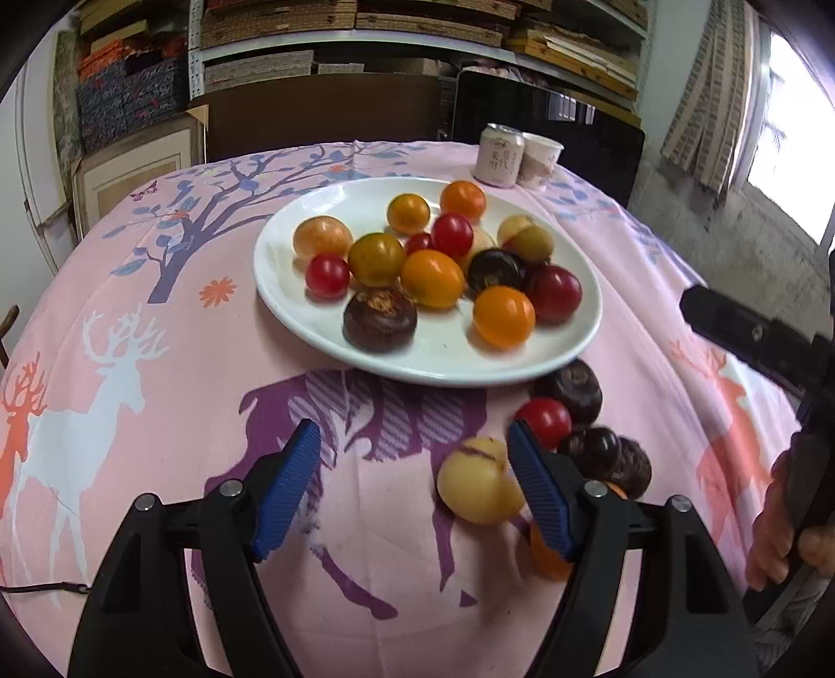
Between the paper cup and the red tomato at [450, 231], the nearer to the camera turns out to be the red tomato.
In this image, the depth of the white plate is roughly 184 millimeters.
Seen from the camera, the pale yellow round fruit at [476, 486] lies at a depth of 117 millimeters.
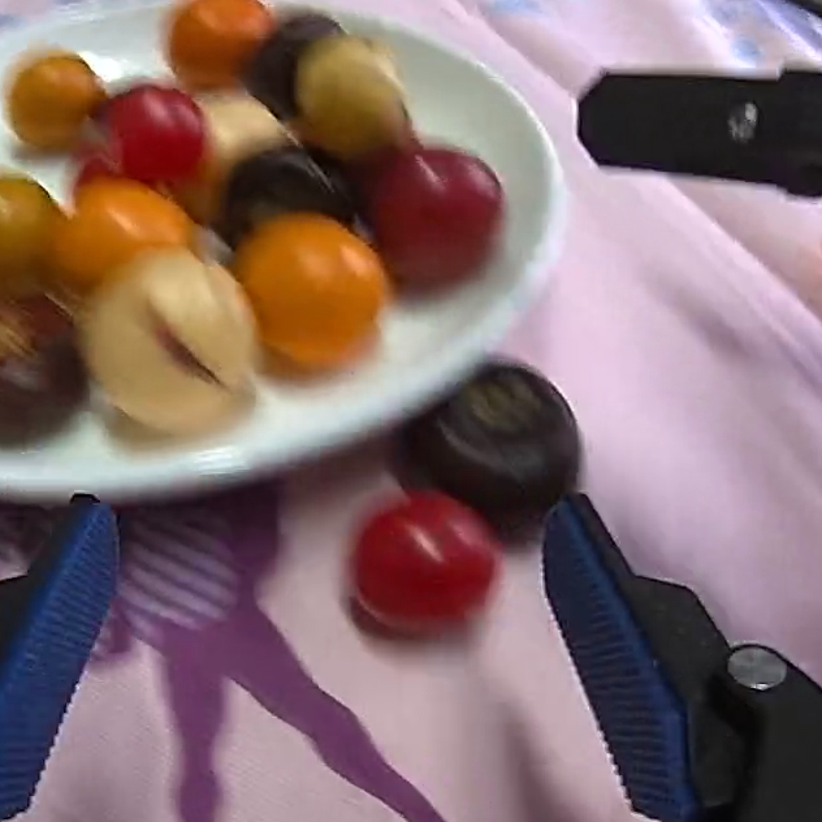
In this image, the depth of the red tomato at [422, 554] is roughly 152 millimeters.
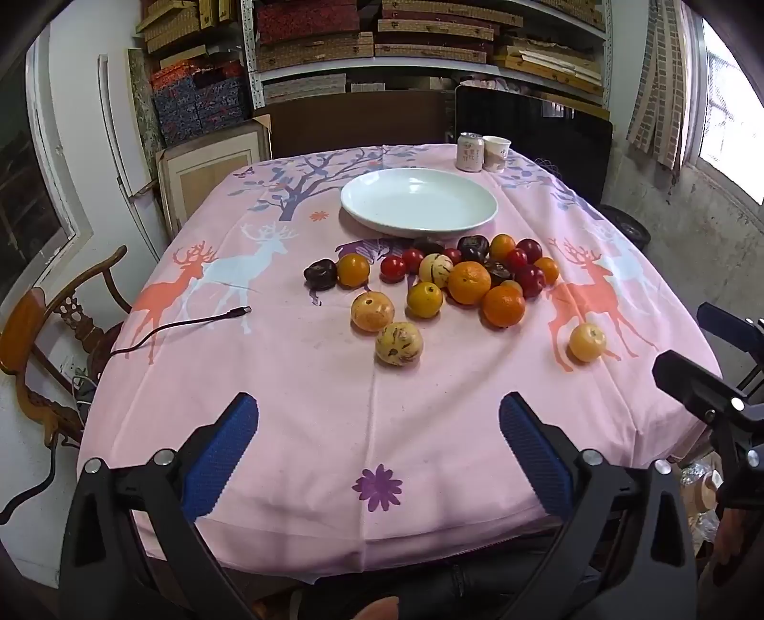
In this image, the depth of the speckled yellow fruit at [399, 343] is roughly 248 millimeters.
